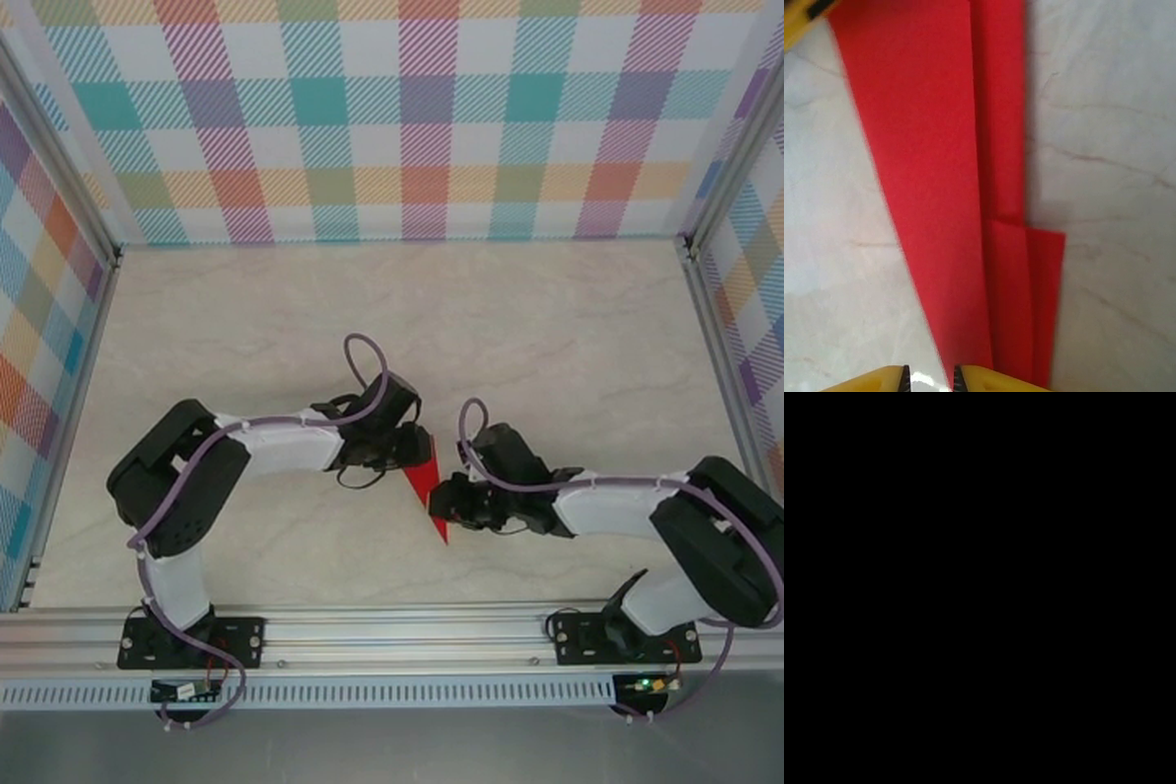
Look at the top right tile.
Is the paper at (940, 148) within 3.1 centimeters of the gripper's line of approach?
No

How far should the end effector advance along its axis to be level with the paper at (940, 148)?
2.3 centimeters

